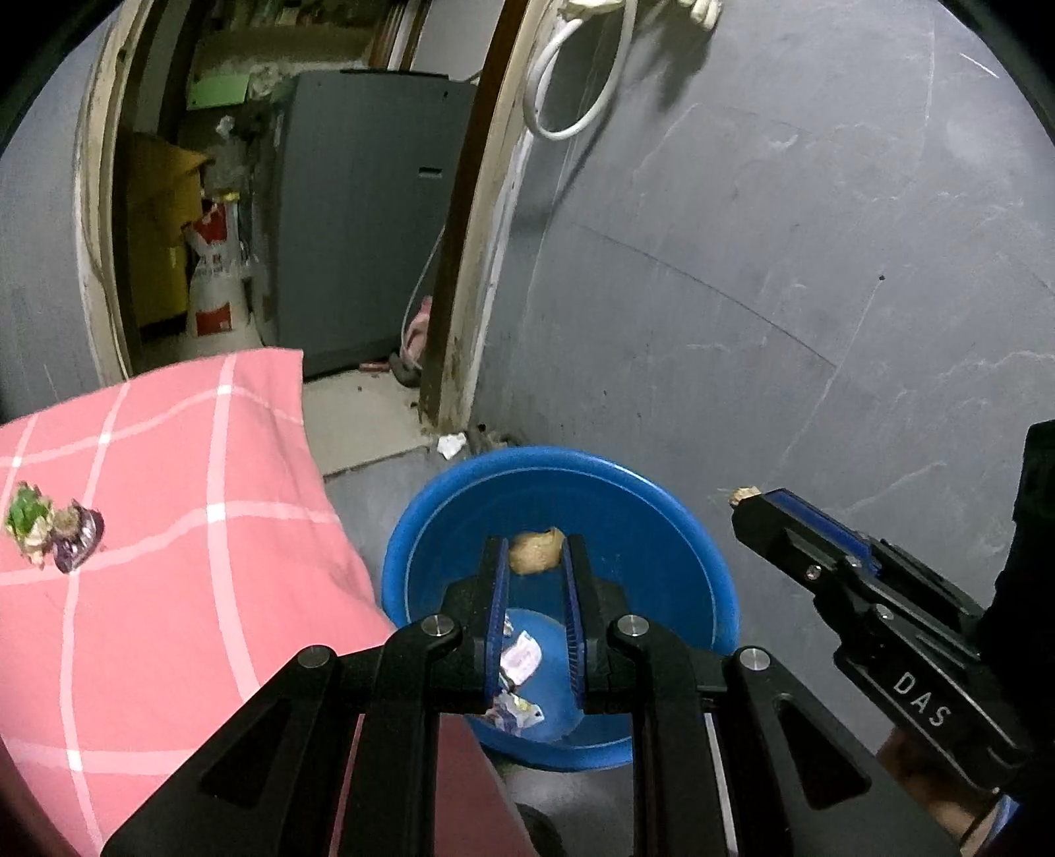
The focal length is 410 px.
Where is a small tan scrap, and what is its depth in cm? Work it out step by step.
Location: (536, 550)
Opposite edges: (534, 532), (540, 573)
Apparent span = √((540 − 534)² + (573 − 532)²) = 41 px
True span ≈ 1.3 cm
Depth = focal length × true span ÷ apparent span = 410 × 1.3 ÷ 41 = 13.0 cm
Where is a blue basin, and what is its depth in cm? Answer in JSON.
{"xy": [693, 527], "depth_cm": 33.4}
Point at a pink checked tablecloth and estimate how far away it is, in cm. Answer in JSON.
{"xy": [197, 527], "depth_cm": 13.0}
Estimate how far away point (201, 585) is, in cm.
11.4
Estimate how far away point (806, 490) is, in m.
0.488
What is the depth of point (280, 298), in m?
0.810
